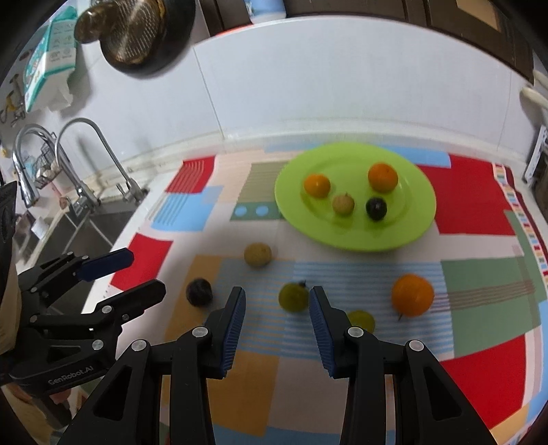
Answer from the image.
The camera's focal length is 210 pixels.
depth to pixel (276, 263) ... 8.9 in
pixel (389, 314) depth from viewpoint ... 6.5 in
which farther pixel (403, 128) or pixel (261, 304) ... pixel (403, 128)
